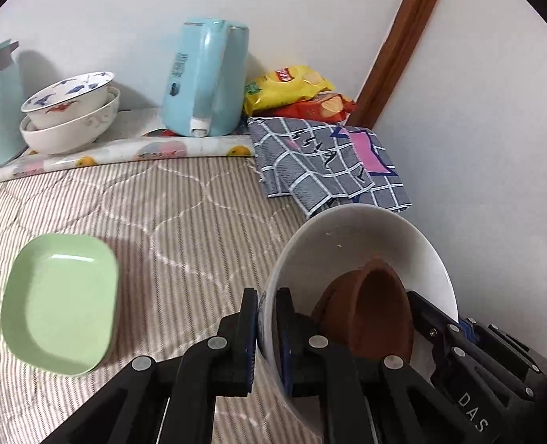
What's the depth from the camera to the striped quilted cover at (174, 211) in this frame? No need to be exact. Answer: ~0.29 metres
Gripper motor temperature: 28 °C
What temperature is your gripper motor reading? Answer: My gripper motor is reading 28 °C.
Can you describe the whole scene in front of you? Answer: I see a surface covered with a striped, quilted fabric, with a plate on the left and bowls, a tall container, shiny packets and a folded checked cloth towards the back. In the foreground, my black gripper is by a white bowl with a brown, rounded object inside it.
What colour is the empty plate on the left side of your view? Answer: The plate is pale green.
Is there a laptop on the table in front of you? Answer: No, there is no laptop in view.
